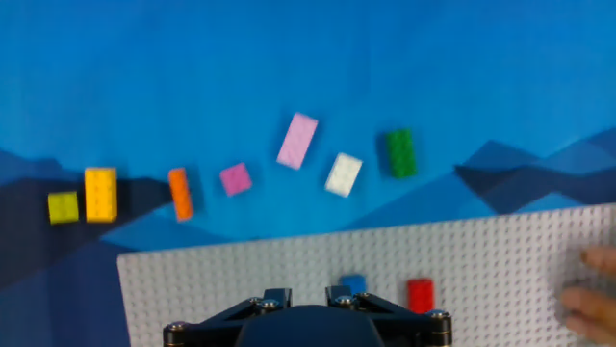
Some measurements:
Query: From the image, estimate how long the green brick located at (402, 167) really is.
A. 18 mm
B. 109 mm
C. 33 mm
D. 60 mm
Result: C
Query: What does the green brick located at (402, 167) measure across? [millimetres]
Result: 17 mm
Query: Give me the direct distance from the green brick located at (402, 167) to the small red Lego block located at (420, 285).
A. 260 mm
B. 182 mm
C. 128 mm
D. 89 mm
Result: D
